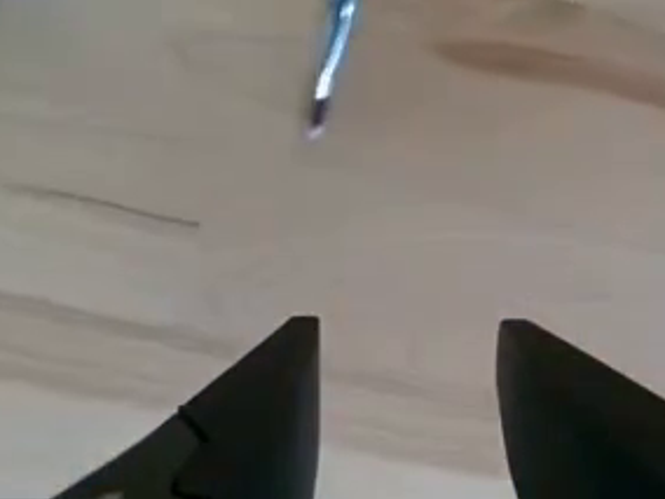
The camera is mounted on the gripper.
- the spot at pixel (394, 188) range from camera (inches): 6.6
- the spot at pixel (406, 179) / the spot at pixel (612, 202) distance (inches): 1.9
- the spot at pixel (488, 10) z distance from camera (inches): 6.0
- the spot at pixel (612, 202) or the spot at pixel (509, 359) farther away: spot at pixel (612, 202)
